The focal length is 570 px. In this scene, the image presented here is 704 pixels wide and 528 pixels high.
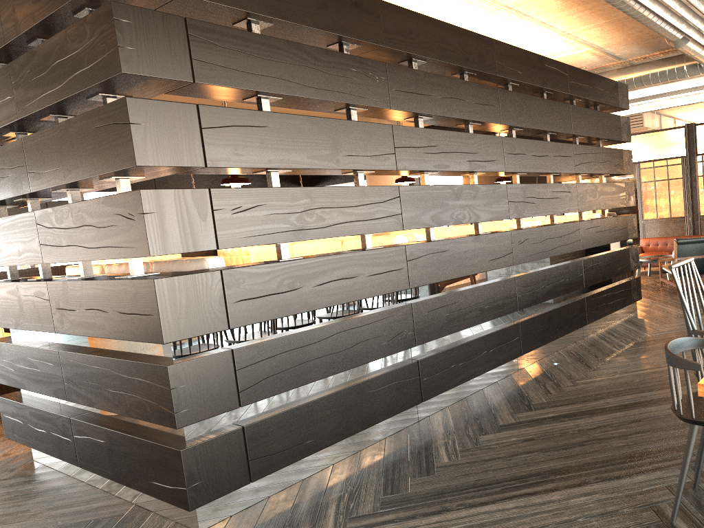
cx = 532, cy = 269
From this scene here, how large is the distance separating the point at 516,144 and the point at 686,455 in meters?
3.19

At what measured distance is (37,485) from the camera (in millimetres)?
3368

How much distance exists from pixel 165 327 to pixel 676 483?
2.43m

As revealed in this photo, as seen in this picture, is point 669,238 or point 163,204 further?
point 669,238

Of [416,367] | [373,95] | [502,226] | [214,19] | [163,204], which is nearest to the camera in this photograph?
[163,204]

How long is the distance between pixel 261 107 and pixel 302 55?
14.2 inches

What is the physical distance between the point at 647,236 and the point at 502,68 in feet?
28.7

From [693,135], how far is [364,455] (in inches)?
371

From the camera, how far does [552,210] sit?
532 centimetres

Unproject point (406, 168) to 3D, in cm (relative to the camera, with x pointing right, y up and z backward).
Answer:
(-83, 67, -375)

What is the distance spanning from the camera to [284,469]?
119 inches

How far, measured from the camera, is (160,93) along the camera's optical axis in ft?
9.05

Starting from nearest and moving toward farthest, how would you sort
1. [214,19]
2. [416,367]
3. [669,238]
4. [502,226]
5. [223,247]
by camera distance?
[223,247] < [214,19] < [416,367] < [502,226] < [669,238]

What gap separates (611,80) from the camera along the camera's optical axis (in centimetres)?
647

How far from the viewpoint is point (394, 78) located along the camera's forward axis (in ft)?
12.0

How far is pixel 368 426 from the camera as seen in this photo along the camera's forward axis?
3.44 meters

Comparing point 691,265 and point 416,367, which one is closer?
point 691,265

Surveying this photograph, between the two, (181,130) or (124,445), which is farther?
(124,445)

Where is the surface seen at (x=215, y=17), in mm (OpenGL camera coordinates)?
(-1607, 1272, -2885)

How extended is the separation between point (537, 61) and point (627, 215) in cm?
232

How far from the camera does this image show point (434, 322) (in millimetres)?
3952

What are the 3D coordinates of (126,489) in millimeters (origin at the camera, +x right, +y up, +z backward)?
(-2160, -1171, -3044)

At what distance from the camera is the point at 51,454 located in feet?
11.3
